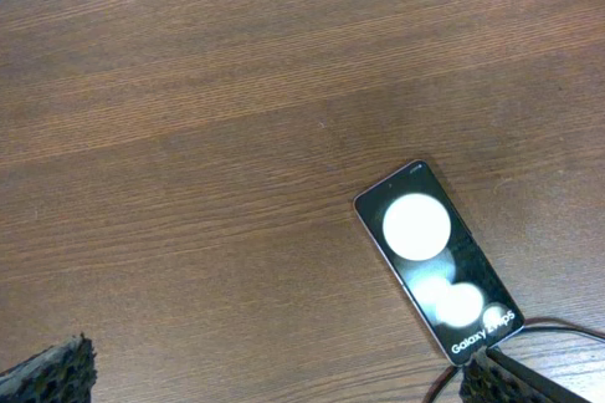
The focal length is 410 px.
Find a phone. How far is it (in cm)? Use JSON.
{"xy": [442, 269], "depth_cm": 33.4}
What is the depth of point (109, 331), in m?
0.348
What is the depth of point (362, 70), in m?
0.348
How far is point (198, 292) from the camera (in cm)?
34.7
